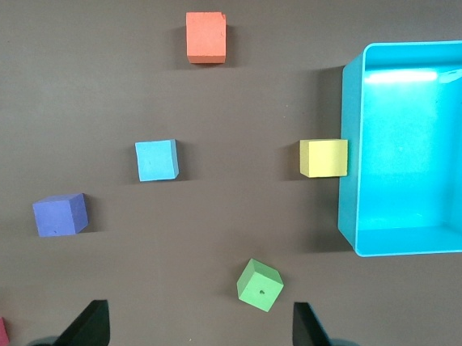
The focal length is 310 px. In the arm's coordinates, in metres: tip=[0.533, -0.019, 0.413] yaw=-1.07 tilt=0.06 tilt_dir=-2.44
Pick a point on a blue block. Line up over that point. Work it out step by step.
Blue block: pixel (61, 216)
Going straight down, the gripper lands at: (213, 187)
Offset right in the image ≈ -0.253 m
Offset up in the image ≈ -0.036 m
Image right, in the arm's axes = (cos(yaw), sin(yaw)) = (cos(-1.07), sin(-1.07)) = (0.480, -0.877)
Image up, in the arm's axes = (-sin(yaw), cos(yaw)) = (0.877, 0.480)
Move = offset right × image right + offset up × image up = -0.253 × (0.480, -0.877) + (-0.036) × (0.877, 0.480) = (-0.153, 0.205) m
Target = tip + move = (0.533, -0.019) + (-0.153, 0.205) = (0.380, 0.186) m
Distance to move = √((-0.153)² + 0.205²) = 0.256 m
Lined up before moving (within 0.02 m)? 0.256 ≥ 0.02, so no
